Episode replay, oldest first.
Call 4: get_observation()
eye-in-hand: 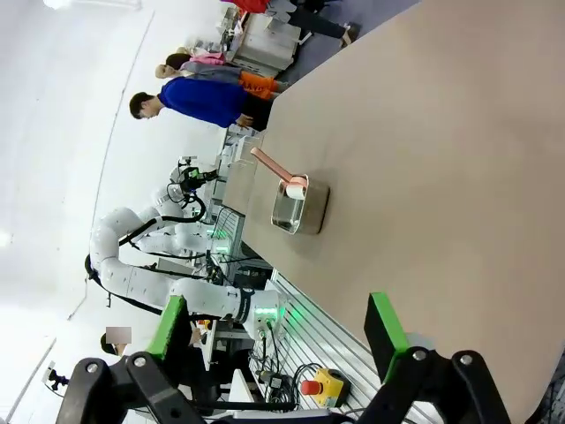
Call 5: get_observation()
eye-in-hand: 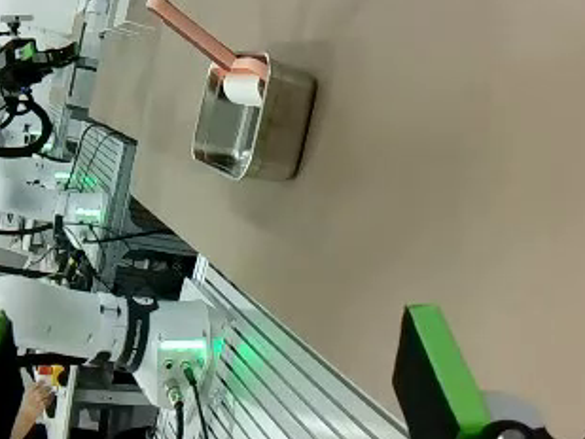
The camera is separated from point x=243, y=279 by 739 mm.
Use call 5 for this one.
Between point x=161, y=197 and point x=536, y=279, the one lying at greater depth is point x=161, y=197.
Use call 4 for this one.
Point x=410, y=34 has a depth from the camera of 478 mm.
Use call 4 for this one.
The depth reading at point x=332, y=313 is 555 mm.
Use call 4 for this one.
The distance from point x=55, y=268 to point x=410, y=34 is 5324 mm.
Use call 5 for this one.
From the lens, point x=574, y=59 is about 378 mm away.
